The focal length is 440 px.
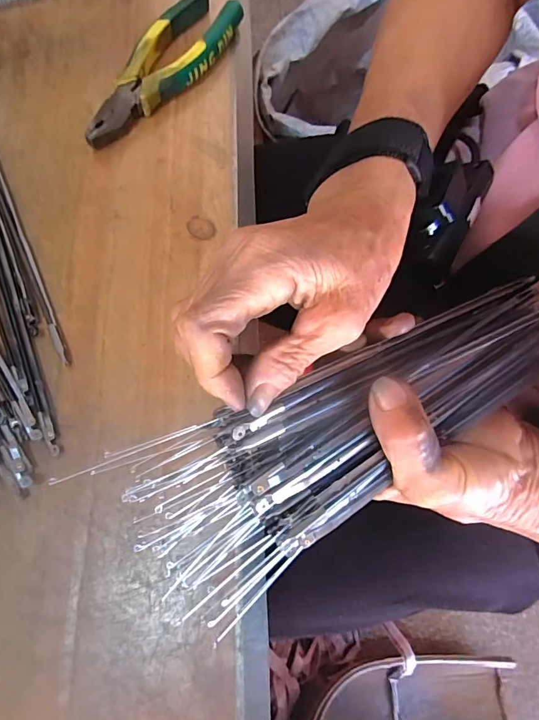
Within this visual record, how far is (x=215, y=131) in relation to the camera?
1.075 feet

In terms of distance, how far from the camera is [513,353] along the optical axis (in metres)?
0.237

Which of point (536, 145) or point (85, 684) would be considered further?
point (536, 145)

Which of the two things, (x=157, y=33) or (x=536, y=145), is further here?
(x=157, y=33)

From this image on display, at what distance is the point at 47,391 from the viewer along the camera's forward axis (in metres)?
0.258

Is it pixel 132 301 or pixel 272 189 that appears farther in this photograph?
pixel 272 189

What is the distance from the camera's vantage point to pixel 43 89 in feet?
1.088

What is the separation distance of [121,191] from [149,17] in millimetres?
169

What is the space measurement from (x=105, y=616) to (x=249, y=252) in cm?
19.9

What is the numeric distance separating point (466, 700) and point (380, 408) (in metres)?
0.812

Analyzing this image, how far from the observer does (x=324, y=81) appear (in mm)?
815

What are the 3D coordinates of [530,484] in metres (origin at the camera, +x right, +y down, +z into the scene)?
(0.134, 0.065, 0.236)

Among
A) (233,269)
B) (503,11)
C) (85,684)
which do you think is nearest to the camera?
(233,269)

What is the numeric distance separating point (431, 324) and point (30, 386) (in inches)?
9.02

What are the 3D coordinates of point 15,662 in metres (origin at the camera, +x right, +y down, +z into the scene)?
(-0.131, 0.156, 0.215)

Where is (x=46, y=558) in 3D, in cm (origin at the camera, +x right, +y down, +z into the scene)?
(-12.4, 11.0, 23.3)

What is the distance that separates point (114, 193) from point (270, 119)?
33.9 cm

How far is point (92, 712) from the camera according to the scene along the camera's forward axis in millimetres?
209

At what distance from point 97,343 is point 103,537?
0.114 meters

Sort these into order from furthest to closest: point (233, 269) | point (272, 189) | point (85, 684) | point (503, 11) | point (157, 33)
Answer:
point (272, 189) > point (157, 33) > point (503, 11) > point (85, 684) > point (233, 269)

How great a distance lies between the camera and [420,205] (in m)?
0.246

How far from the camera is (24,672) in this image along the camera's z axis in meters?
0.213

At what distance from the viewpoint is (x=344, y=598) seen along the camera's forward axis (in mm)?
301
